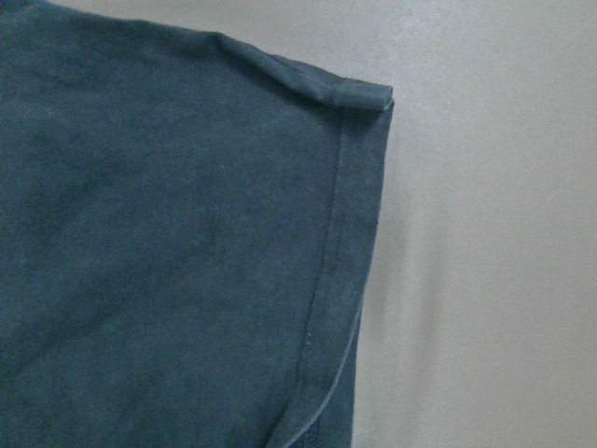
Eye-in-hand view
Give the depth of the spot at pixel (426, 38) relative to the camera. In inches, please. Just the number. 8.3
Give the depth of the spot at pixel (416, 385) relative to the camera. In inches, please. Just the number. 8.0
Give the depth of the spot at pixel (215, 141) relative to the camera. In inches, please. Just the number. 7.4
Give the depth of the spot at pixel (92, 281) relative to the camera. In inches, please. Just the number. 7.0
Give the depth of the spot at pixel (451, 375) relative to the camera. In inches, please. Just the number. 8.1
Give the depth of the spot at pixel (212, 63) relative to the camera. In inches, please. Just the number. 7.7
